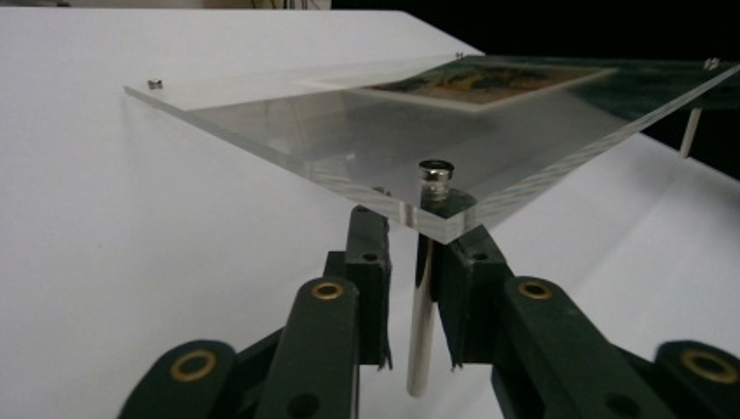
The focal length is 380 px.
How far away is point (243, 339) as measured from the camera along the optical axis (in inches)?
5.11

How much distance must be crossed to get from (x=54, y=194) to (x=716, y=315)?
0.319m

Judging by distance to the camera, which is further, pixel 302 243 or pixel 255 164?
pixel 255 164

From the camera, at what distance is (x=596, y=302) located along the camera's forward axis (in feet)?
0.590

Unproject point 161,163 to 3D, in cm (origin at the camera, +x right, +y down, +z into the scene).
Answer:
(-10.4, -2.3, 19.0)

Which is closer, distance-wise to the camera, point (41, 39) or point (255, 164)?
point (255, 164)

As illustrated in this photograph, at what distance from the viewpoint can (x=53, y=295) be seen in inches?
5.00

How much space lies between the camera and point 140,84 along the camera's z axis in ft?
0.767

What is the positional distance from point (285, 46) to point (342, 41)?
0.238 feet

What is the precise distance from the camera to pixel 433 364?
0.131 metres

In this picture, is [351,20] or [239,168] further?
[351,20]

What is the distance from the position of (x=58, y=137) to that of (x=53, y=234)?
0.234ft

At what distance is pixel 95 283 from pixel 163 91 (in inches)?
5.36

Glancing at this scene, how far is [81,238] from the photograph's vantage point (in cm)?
14.6

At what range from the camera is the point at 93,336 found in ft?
0.393

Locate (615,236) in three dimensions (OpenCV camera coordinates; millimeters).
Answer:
(149, 17, 227)

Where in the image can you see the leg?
[419,336]

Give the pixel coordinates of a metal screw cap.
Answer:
[435,171]

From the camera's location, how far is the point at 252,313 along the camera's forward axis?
0.453ft
